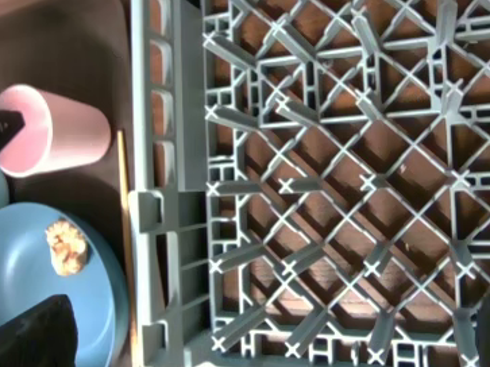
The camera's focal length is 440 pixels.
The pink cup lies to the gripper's left.
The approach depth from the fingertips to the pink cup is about 28 centimetres.
